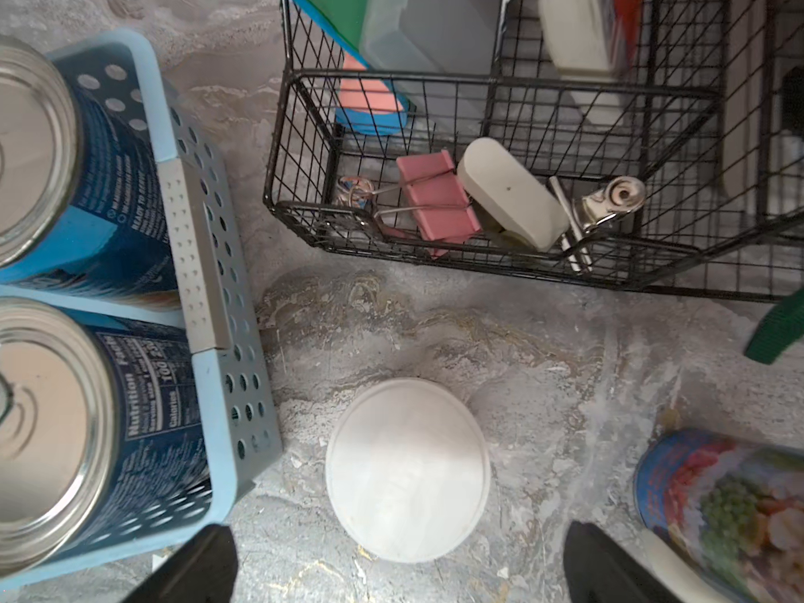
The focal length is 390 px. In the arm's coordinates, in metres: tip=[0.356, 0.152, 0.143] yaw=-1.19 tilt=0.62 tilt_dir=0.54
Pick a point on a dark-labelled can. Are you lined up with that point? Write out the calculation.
Dark-labelled can: pixel (37, 433)
Spot straight below the gripper: (426, 485)
Offset right in the image ≈ -0.132 m
Offset up in the image ≈ 0.020 m
Image right, in the arm's axes = (cos(yaw), sin(yaw)) = (cos(-1.19), sin(-1.19)) = (0.372, -0.928)
Image up, in the arm's axes = (-sin(yaw), cos(yaw)) = (0.928, 0.372)
Move = offset right × image right + offset up × image up = -0.132 × (0.372, -0.928) + 0.020 × (0.928, 0.372) = (-0.031, 0.130) m
New position = tip + move = (0.356, 0.152) + (-0.031, 0.130) = (0.325, 0.282) m
Length of the move = √((-0.031)² + 0.130²) = 0.134 m
Lined up (within 0.02 m)? 0.134 ≥ 0.02, so no
